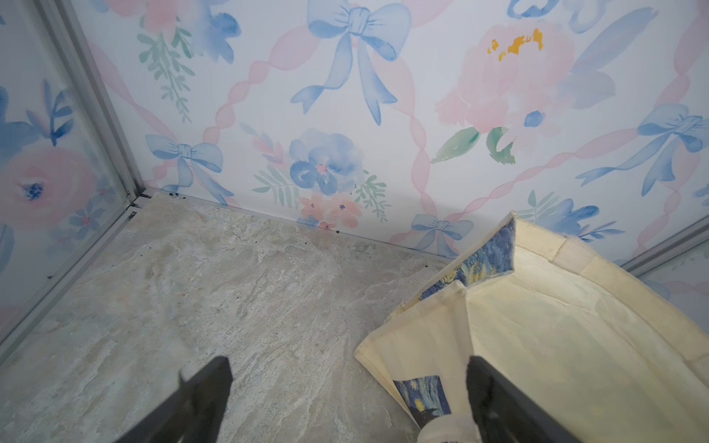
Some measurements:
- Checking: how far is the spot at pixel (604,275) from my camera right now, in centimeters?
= 28.8
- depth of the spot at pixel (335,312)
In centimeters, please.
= 46.0
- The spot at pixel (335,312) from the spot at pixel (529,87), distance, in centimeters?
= 47.5
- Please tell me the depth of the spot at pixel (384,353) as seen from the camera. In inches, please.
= 13.9
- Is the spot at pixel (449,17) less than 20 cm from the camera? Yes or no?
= no
